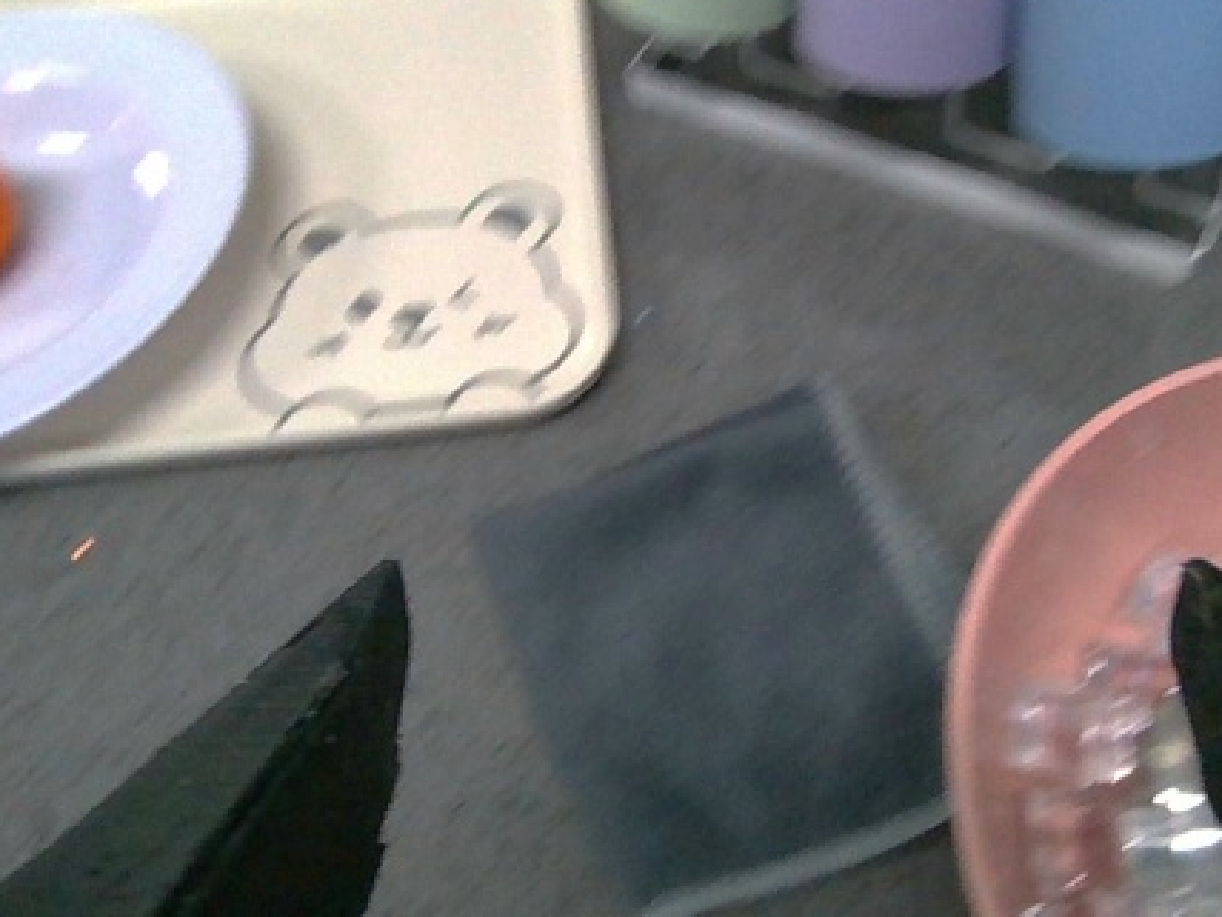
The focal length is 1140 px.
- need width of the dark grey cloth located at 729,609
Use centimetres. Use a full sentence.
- Side to side, the width of the dark grey cloth located at 729,609 is about 12.2 centimetres.
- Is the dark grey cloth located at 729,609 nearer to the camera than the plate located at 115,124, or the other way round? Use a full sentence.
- Of the dark grey cloth located at 729,609 and the plate located at 115,124, the one nearer the lens is the dark grey cloth.
